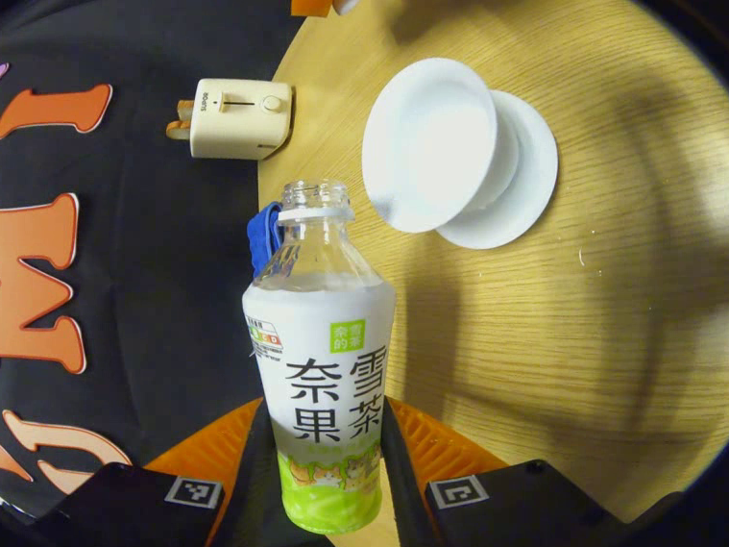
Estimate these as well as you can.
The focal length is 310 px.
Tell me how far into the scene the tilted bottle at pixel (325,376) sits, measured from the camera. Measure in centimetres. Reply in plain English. The tilted bottle at pixel (325,376) sits 10.0 cm from the camera.
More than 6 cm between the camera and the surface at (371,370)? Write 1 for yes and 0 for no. 1
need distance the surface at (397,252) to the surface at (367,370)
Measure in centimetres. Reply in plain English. The 3D distance between the surface at (397,252) and the surface at (367,370) comes to 13.3 cm.
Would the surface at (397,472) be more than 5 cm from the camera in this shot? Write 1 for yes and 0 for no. 1
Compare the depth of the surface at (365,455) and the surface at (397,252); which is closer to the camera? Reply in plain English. Looking at the surface at (365,455) and the surface at (397,252), what sits nearer the lens is the surface at (365,455).
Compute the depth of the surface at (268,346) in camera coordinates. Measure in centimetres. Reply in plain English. In camera coordinates, the surface at (268,346) has a depth of 10.2 cm.
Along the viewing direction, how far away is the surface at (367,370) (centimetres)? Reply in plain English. The depth of the surface at (367,370) is 10.7 cm.
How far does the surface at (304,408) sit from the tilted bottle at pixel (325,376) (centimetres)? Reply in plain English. The distance from the tilted bottle at pixel (325,376) to the surface at (304,408) is 1.9 cm.
